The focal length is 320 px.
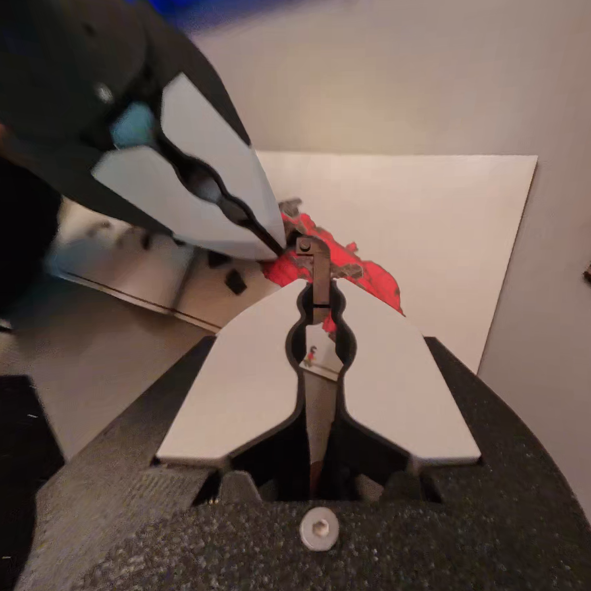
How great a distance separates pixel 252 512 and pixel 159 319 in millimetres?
203

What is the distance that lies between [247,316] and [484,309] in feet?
0.33

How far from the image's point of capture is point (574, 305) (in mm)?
117

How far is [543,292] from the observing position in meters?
0.12

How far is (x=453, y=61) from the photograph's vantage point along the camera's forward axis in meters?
0.18

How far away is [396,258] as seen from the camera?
0.16 metres

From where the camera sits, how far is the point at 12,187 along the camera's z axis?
0.25 metres

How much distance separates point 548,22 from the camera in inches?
6.13

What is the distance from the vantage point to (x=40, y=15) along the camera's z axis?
0.14 meters

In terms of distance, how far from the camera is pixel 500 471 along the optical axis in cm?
5.7

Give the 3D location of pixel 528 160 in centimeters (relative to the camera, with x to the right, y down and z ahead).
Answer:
(10.8, -6.2, 14.1)

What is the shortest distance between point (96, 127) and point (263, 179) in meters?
0.07

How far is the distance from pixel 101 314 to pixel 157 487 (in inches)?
9.63

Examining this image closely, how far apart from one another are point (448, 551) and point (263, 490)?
0.13 metres

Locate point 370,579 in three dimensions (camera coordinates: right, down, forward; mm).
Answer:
(11, 39, 43)

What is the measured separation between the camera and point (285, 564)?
0.04m

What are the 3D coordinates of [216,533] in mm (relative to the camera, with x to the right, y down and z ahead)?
(-12, 36, 50)
